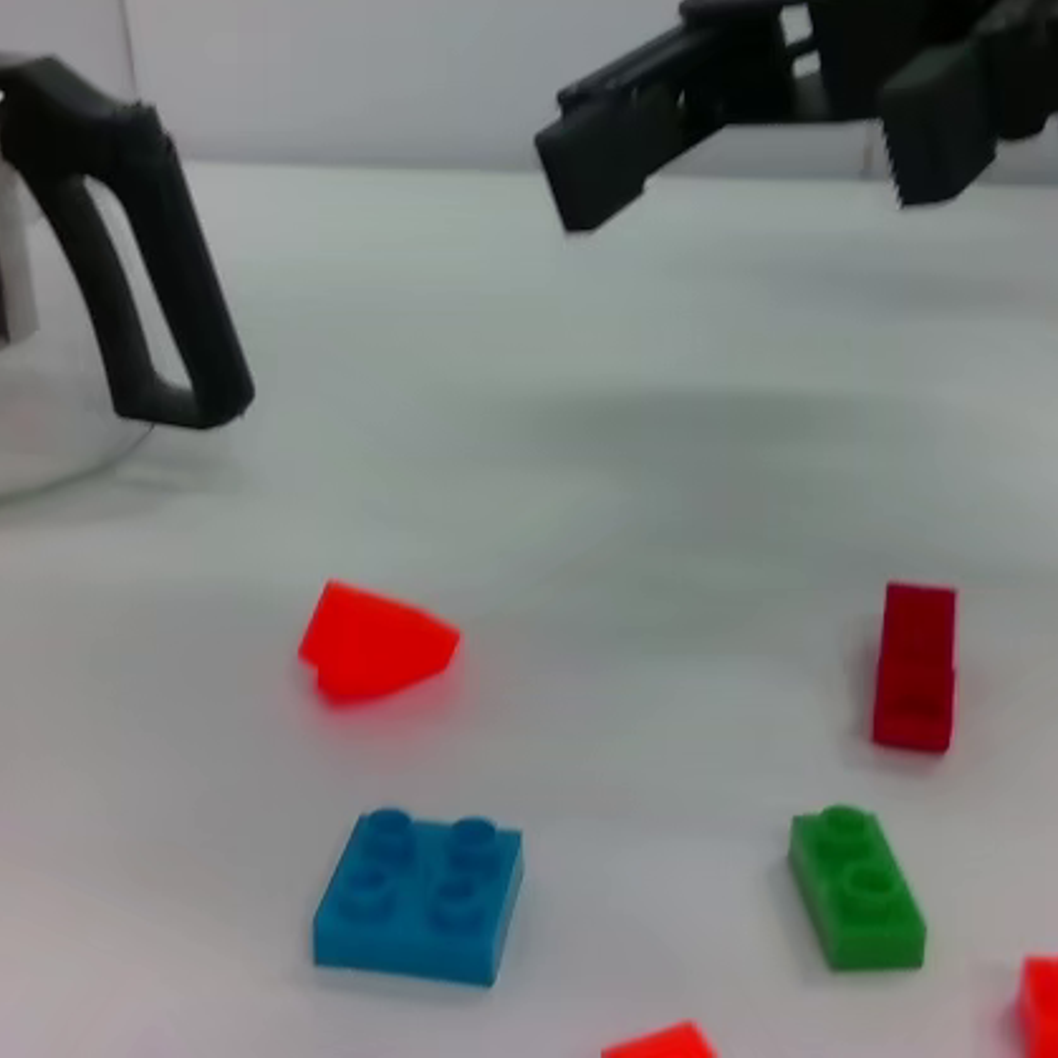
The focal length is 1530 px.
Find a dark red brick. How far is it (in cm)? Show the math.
Pixel: (915, 662)
Edges: (877, 666), (955, 670)
Size in pixels = sqrt((955 - 877)**2 + (670 - 666)**2) = 78 px
True size ~ 1.6 cm
Depth = focal length * true size / size in pixels = 1530 * 1.6 / 78 = 31.4 cm
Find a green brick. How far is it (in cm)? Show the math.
Pixel: (857, 885)
Edges: (823, 809), (886, 971)
Size in pixels = sqrt((886 - 823)**2 + (971 - 809)**2) = 174 px
True size ~ 3.1 cm
Depth = focal length * true size / size in pixels = 1530 * 3.1 / 174 = 27.3 cm
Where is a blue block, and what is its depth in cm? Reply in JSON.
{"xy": [420, 895], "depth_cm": 26.9}
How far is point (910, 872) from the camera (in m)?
0.286
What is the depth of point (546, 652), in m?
0.362
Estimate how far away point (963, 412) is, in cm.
48.9
